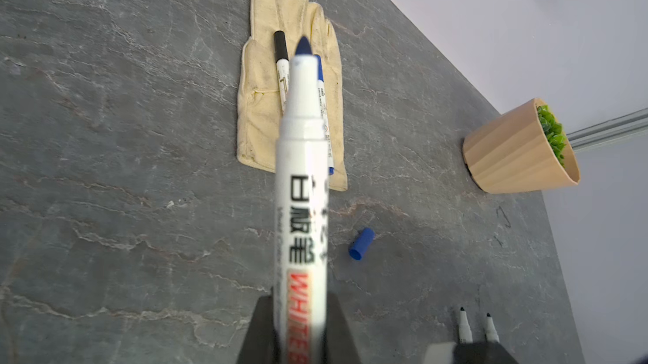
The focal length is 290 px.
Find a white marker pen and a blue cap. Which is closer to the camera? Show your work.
White marker pen: at (300, 225), depth ≈ 6.6 cm
Blue cap: at (359, 247), depth ≈ 29.8 cm
Comparison: 6.6 < 29.8
Answer: white marker pen
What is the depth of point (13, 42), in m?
0.198
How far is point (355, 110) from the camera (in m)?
0.390
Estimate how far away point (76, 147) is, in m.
0.199
